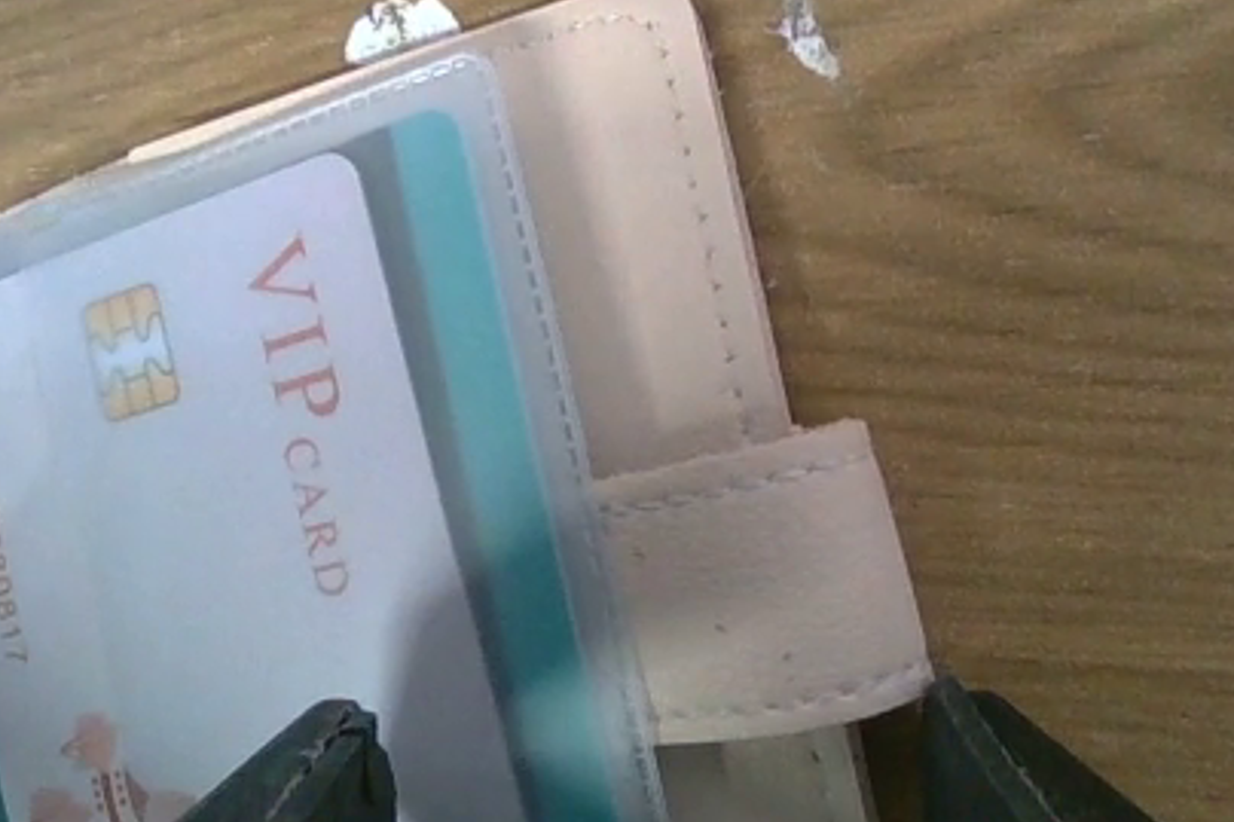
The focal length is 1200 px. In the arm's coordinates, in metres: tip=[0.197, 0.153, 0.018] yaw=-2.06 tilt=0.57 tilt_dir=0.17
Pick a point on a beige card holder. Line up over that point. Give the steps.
Beige card holder: pixel (752, 542)
Going straight down, the gripper lands at: (658, 767)
Offset right in the picture ≈ 0.009 m
Offset up in the picture ≈ 0.019 m
Picture right, in the arm's axes = (cos(yaw), sin(yaw)) = (cos(-2.06), sin(-2.06)) = (-0.470, -0.883)
Picture up, in the arm's axes = (-sin(yaw), cos(yaw)) = (0.883, -0.470)
Move = offset right * picture right + offset up * picture up = 0.009 * (-0.470, -0.883) + 0.019 * (0.883, -0.470) = (0.013, -0.017) m
New position = tip + move = (0.197, 0.153) + (0.013, -0.017) = (0.210, 0.136) m
Distance to move = sqrt(0.013^2 + (-0.017)^2) = 0.021 m
Lined up before moving (within 0.02 m)? 0.021 >= 0.02, so no
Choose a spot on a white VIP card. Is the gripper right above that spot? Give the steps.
White VIP card: pixel (190, 496)
Going straight down, the gripper lands at: (658, 767)
Offset right in the picture ≈ -0.044 m
Offset up in the picture ≈ 0.021 m
Picture right, in the arm's axes = (cos(yaw), sin(yaw)) = (cos(-2.06), sin(-2.06)) = (-0.470, -0.883)
Picture up, in the arm's axes = (-sin(yaw), cos(yaw)) = (0.883, -0.470)
Move = offset right * picture right + offset up * picture up = -0.044 * (-0.470, -0.883) + 0.021 * (0.883, -0.470) = (0.039, 0.029) m
New position = tip + move = (0.197, 0.153) + (0.039, 0.029) = (0.236, 0.182) m
Distance to move = sqrt(0.039^2 + 0.029^2) = 0.049 m
Lined up (within 0.02 m)? 0.049 >= 0.02, so no
